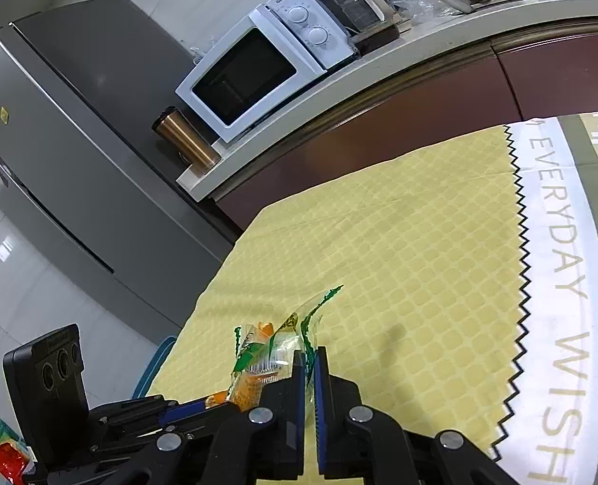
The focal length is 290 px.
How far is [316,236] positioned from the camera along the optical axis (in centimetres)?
29.0

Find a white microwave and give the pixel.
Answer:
[262,74]

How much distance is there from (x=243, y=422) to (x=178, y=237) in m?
0.72

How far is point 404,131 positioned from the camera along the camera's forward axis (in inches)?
20.02

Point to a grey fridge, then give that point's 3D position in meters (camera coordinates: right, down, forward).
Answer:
[81,158], at (-0.566, -0.247, 0.589)

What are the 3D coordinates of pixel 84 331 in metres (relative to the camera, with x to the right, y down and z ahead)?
(-1.057, 0.384, 1.093)

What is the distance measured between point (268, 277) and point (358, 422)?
0.23m

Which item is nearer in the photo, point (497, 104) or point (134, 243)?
point (497, 104)

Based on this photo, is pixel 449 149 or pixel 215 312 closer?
pixel 449 149

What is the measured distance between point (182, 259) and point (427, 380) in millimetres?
762

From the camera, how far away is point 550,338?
0.09 m

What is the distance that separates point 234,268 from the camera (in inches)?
14.58

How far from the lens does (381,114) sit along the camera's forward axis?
1.645 feet

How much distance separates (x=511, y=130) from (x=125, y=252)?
0.98 m

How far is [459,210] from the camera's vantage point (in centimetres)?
18.8

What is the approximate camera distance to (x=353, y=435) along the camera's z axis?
0.07 meters

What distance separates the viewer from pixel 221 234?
2.583 feet

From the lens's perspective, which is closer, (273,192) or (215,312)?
(215,312)

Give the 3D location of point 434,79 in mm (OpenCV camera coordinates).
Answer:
(235, -302, 423)
